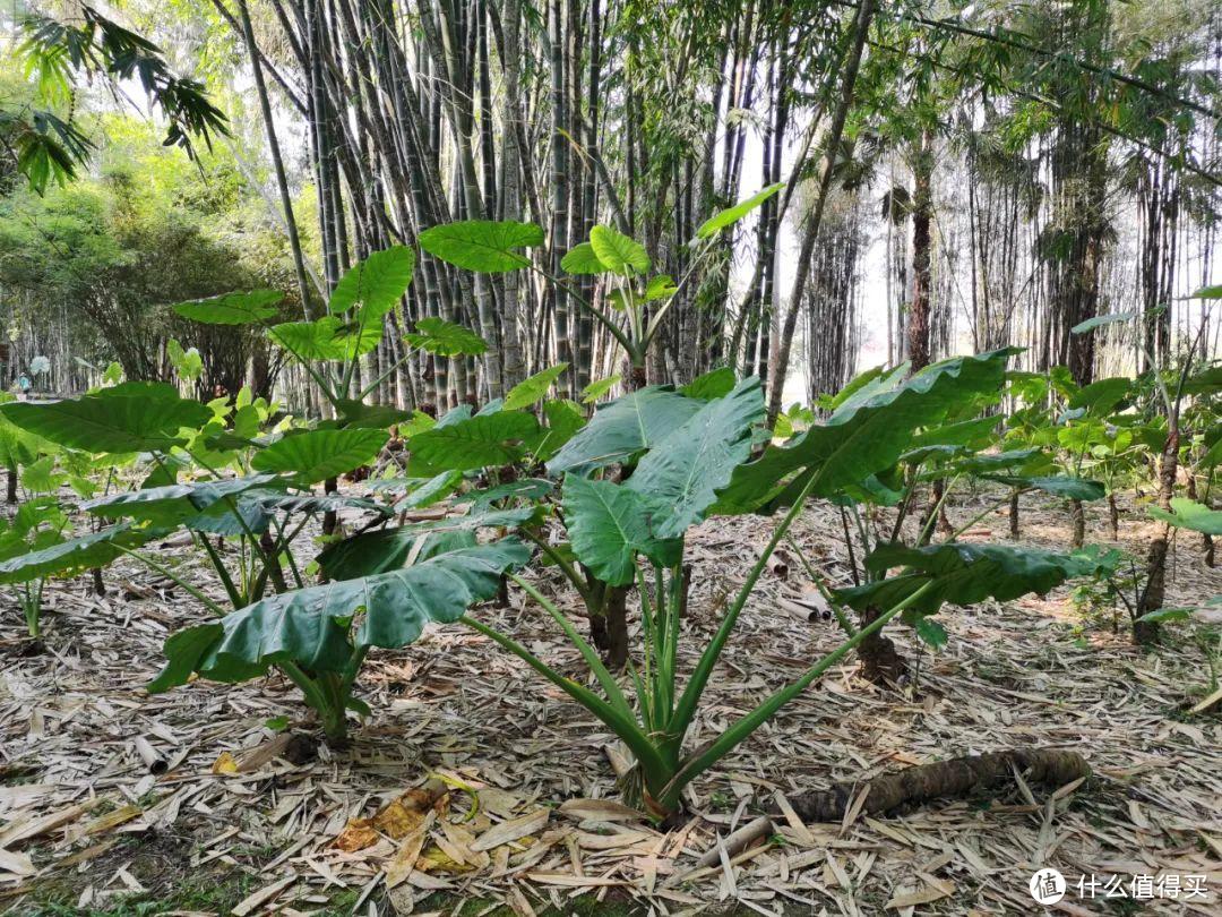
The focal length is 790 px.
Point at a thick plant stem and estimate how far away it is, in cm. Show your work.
Location: (775, 705)
Edge pixels: (657, 798), (931, 581)
Span in the image = sqrt((931 - 657)^2 + (798 - 581)^2) = 350 px
Physical span: about 66.1 cm
Depth = focal length * physical span / span in the image = 790 * 66.1 / 350 = 149.2 cm
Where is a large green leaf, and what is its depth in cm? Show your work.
Location: (335, 613)
Edge pixels: (148, 686), (530, 554)
Span in the image = sqrt((530 - 148)^2 + (686 - 554)^2) = 404 px
Physical span: about 64.7 cm
Depth = focal length * physical span / span in the image = 790 * 64.7 / 404 = 126.5 cm
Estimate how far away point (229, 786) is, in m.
1.626
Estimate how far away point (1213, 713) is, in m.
2.044
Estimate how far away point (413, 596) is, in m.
1.278
